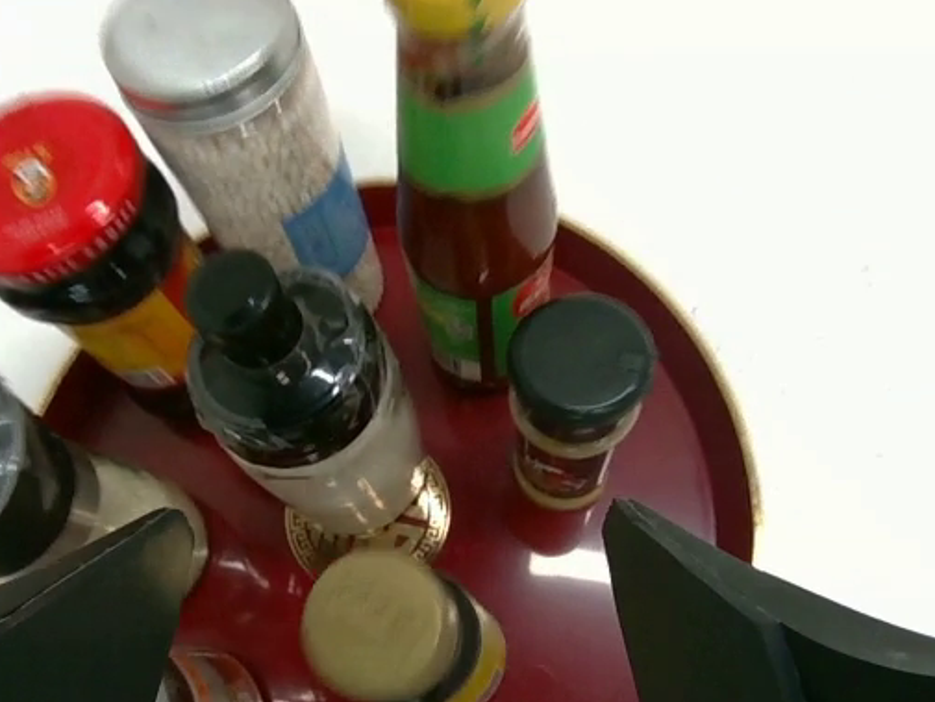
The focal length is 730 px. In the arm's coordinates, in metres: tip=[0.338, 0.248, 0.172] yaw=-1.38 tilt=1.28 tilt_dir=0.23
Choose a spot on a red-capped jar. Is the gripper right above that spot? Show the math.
Red-capped jar: pixel (58, 191)
Spot straight below the gripper: (461, 624)
Gap right in the picture ~ -0.100 m
Gap up in the picture ~ 0.104 m
Picture right, in the arm's axes = (cos(yaw), sin(yaw)) = (cos(-1.38), sin(-1.38)) = (0.190, -0.982)
Picture up, in the arm's axes = (-sin(yaw), cos(yaw)) = (0.982, 0.190)
Move = gap right * picture right + gap up * picture up = -0.100 * (0.190, -0.982) + 0.104 * (0.982, 0.190) = (0.083, 0.118) m
Target = tip + move = (0.338, 0.248) + (0.083, 0.118) = (0.421, 0.366) m
Length of the move = sqrt(0.083**2 + 0.118**2) = 0.144 m
Lined up (within 0.02 m)? 0.144 >= 0.02, so no
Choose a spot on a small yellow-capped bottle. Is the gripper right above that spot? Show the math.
Small yellow-capped bottle: pixel (398, 634)
Spot straight below the gripper: (461, 624)
Gap right in the picture ~ -0.003 m
Gap up in the picture ~ -0.020 m
Picture right, in the arm's axes = (cos(yaw), sin(yaw)) = (cos(-1.38), sin(-1.38)) = (0.190, -0.982)
Picture up, in the arm's axes = (-sin(yaw), cos(yaw)) = (0.982, 0.190)
Move = gap right * picture right + gap up * picture up = -0.003 * (0.190, -0.982) + (-0.020) * (0.982, 0.190) = (-0.020, -0.001) m
Target = tip + move = (0.338, 0.248) + (-0.020, -0.001) = (0.318, 0.247) m
Length of the move = sqrt((-0.020)**2 + (-0.001)**2) = 0.02002 m
Lined up (within 0.02 m)? 0.02002 >= 0.02, so no
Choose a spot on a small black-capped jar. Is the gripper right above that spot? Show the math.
Small black-capped jar: pixel (580, 375)
Spot straight below the gripper: (461, 624)
Gap right in the picture ~ 0.043 m
Gap up in the picture ~ 0.049 m
Picture right, in the arm's axes = (cos(yaw), sin(yaw)) = (cos(-1.38), sin(-1.38)) = (0.190, -0.982)
Picture up, in the arm's axes = (-sin(yaw), cos(yaw)) = (0.982, 0.190)
Move = gap right * picture right + gap up * picture up = 0.043 * (0.190, -0.982) + 0.049 * (0.982, 0.190) = (0.056, -0.033) m
Target = tip + move = (0.338, 0.248) + (0.056, -0.033) = (0.394, 0.215) m
Length of the move = sqrt(0.056**2 + (-0.033)**2) = 0.065 m
Lined up (within 0.02 m)? 0.065 >= 0.02, so no
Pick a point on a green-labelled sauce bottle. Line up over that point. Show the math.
Green-labelled sauce bottle: pixel (463, 143)
Spot straight below the gripper: (461, 624)
Gap right in the picture ~ 0.017 m
Gap up in the picture ~ 0.097 m
Picture right, in the arm's axes = (cos(yaw), sin(yaw)) = (cos(-1.38), sin(-1.38)) = (0.190, -0.982)
Picture up, in the arm's axes = (-sin(yaw), cos(yaw)) = (0.982, 0.190)
Move = gap right * picture right + gap up * picture up = 0.017 * (0.190, -0.982) + 0.097 * (0.982, 0.190) = (0.098, 0.002) m
Target = tip + move = (0.338, 0.248) + (0.098, 0.002) = (0.436, 0.250) m
Length of the move = sqrt(0.098**2 + 0.002**2) = 0.098 m
Already lined up (within 0.02 m)? 0.098 >= 0.02, so no
